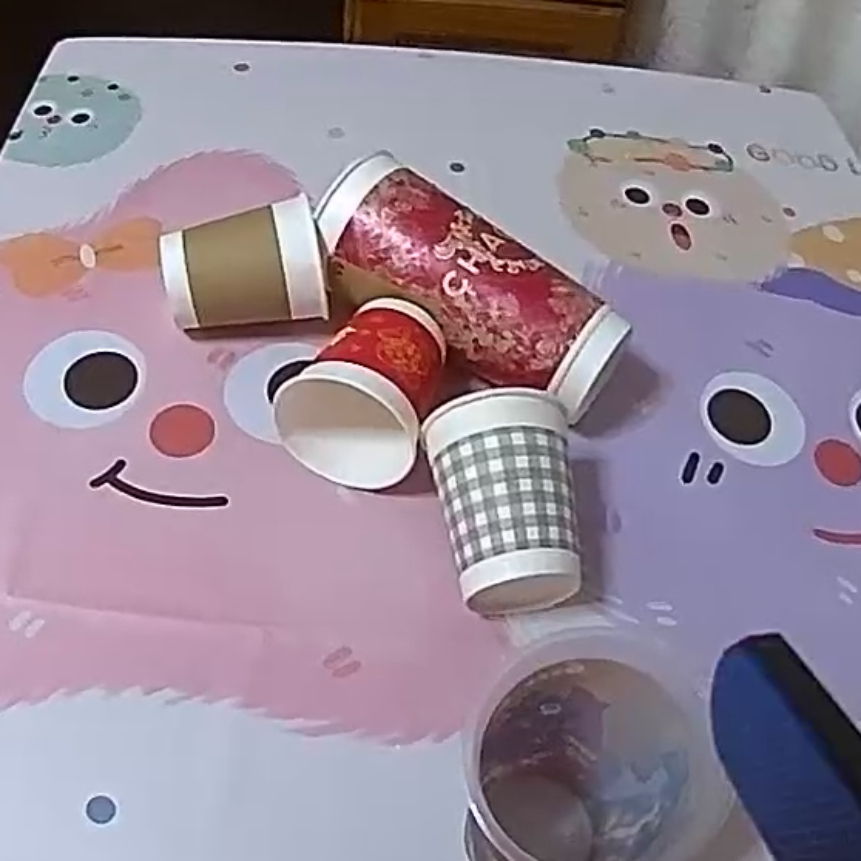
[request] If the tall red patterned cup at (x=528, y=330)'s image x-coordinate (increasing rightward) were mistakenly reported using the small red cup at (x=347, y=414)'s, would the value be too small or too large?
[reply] Too small
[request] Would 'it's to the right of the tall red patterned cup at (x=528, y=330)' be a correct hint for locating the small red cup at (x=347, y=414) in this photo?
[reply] No
